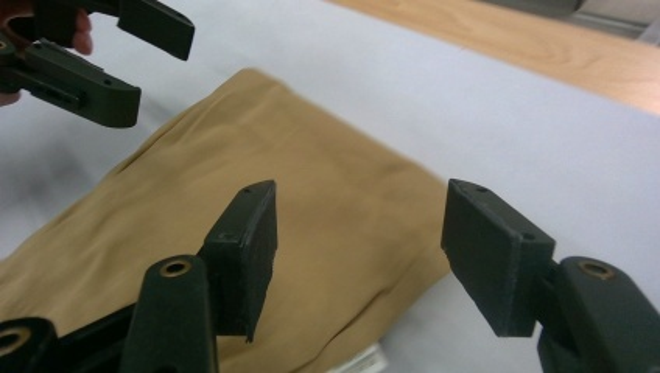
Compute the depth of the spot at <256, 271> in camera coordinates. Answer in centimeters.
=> 7.7 centimeters
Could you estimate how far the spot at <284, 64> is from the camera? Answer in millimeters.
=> 282 millimeters
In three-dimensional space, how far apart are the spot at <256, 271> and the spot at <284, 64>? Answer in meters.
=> 0.240 meters
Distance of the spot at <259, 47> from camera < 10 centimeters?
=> no
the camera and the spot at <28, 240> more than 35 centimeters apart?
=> no
